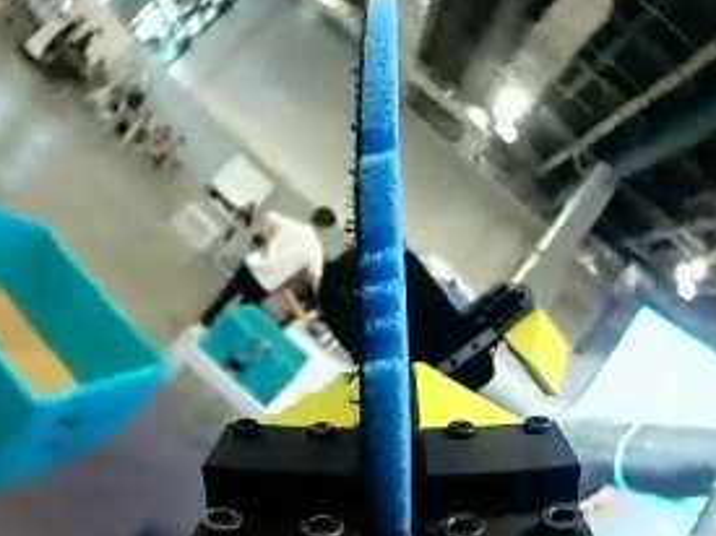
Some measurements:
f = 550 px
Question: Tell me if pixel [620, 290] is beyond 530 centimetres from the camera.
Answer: yep

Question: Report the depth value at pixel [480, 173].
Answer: about 801.3 centimetres

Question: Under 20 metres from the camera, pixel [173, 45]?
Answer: yep

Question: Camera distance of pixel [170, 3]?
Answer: about 734.5 centimetres

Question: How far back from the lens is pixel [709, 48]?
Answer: about 460.8 centimetres

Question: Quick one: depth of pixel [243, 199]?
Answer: about 728.9 centimetres

